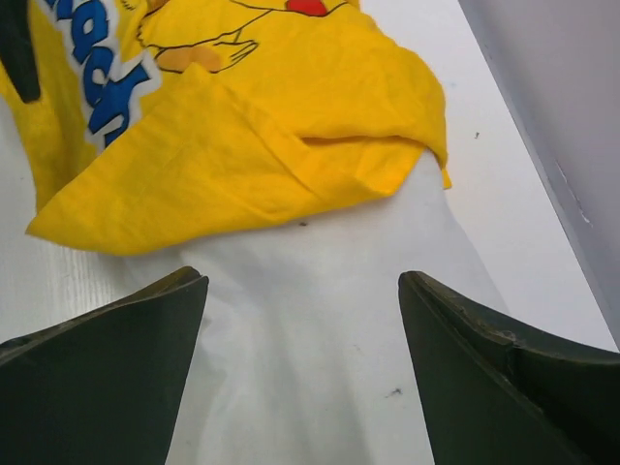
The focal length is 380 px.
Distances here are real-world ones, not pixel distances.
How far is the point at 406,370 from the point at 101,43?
320 mm

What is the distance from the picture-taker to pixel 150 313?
100 mm

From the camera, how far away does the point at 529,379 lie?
0.211 ft

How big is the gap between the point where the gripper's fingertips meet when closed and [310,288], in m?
0.105

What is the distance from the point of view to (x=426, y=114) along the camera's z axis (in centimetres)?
30.9

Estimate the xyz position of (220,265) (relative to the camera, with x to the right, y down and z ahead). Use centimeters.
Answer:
(-6.1, 2.5, 26.7)

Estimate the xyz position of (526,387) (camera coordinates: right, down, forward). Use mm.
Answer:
(38, 27, 65)

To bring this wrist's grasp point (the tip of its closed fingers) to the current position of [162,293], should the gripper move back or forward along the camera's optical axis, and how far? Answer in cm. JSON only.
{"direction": "back", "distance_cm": 3.9}

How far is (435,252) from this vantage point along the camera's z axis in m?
0.289

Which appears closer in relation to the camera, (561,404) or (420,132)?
(561,404)

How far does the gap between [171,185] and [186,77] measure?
0.079 meters

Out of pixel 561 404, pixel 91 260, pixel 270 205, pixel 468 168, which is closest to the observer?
pixel 561 404

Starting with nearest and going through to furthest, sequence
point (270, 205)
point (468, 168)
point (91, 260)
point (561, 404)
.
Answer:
point (561, 404)
point (270, 205)
point (91, 260)
point (468, 168)

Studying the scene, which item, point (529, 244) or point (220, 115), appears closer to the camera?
point (220, 115)

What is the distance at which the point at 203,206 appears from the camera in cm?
23.6

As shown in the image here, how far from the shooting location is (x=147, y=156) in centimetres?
25.5

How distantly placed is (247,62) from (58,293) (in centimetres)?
28.7

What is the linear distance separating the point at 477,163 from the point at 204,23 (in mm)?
389

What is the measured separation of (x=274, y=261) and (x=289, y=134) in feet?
0.280

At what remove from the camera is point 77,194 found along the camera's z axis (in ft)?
0.839

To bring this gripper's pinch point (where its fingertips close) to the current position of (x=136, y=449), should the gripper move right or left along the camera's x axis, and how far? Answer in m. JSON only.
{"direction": "left", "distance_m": 0.039}

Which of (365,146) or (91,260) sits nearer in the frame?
(365,146)

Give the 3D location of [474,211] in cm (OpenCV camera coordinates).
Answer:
(21.3, -2.3, 48.5)

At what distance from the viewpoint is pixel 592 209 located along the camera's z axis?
51.1 cm

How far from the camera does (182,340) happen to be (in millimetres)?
124

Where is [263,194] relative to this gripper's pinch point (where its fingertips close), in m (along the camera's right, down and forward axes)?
(-0.024, -0.040, 0.087)

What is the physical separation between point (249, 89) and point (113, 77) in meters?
0.103
